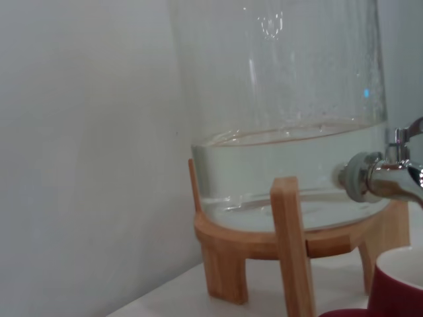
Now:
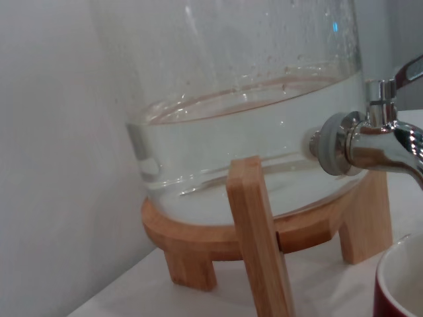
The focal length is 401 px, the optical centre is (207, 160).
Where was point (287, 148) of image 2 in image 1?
[320, 176]
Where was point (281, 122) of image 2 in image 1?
[317, 155]
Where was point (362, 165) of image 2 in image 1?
[381, 194]
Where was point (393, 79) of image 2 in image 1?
[407, 128]
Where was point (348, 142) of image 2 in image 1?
[369, 175]
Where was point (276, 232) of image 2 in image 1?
[306, 240]
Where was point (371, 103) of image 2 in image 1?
[389, 145]
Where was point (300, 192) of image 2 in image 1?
[328, 212]
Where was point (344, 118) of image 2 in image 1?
[367, 156]
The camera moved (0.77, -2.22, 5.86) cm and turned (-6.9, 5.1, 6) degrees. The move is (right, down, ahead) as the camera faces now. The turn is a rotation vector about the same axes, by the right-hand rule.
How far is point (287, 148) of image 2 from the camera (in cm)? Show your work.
Match in image 1: (320, 176)
Lens distortion: small
Corrected for the turn = (320, 176) rotated by (6.9, -5.1, -6) degrees = (281, 118)
Disparity in y = 118 - 148 = -30 px
Pixels from centre = 118 - 160 = -42 px
Depth = (focal length × move down - pixels from centre × move ahead) / disparity = (401 × (-2.22) - (-42) × 5.86) / (-30) = (-890.22 - (-246.12)) / (-30) = -644.1 / (-30) = 21.5 cm
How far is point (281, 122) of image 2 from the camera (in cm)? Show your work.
Match in image 1: (317, 155)
Lens distortion: small
Corrected for the turn = (317, 155) rotated by (6.9, -5.1, -6) degrees = (277, 97)
Disparity in y = 97 - 122 = -25 px
Pixels from centre = 97 - 160 = -63 px
Depth = (focal length × move down - pixels from centre × move ahead) / disparity = (401 × (-2.22) - (-63) × 5.86) / (-25) = (-890.22 - (-369.18)) / (-25) = -521.04 / (-25) = 20.8 cm
